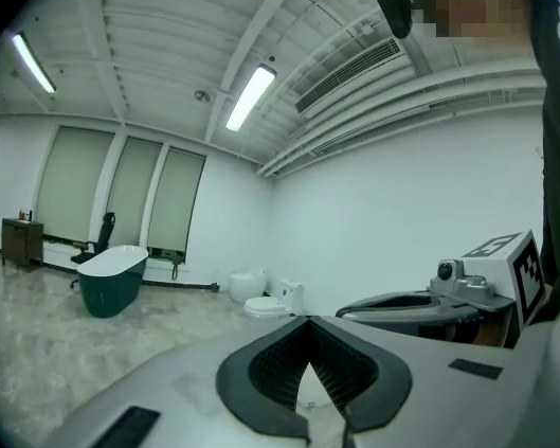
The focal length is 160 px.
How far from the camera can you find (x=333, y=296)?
1734mm

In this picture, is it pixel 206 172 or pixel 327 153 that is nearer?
pixel 327 153

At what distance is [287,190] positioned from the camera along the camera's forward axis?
10.364ft

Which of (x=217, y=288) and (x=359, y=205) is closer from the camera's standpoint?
(x=359, y=205)

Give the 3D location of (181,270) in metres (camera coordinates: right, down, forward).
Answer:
(-1.886, 0.842, 2.776)

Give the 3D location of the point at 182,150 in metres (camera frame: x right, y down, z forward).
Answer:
(-1.992, -1.490, 2.952)

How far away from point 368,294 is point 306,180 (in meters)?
2.024

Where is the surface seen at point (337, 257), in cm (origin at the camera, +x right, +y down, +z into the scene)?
(69.0, 41.0, 182.2)

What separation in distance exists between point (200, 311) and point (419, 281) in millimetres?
2665

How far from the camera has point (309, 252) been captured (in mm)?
2266

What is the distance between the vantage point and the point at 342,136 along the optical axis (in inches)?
74.47

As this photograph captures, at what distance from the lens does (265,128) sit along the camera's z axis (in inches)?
99.51

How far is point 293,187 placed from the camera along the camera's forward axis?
2.987 meters

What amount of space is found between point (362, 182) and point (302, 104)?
1.163 meters

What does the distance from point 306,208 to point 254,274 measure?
148.8cm

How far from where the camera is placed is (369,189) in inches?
63.85

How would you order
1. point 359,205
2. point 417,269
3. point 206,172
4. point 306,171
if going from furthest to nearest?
point 206,172
point 306,171
point 359,205
point 417,269

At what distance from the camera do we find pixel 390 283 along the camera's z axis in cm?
121.8

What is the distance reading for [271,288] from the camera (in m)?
2.953

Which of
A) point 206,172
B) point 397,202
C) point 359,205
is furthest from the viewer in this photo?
point 206,172

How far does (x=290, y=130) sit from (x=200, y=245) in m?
2.609

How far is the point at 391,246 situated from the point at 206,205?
10.203 feet

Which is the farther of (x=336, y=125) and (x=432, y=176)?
(x=336, y=125)
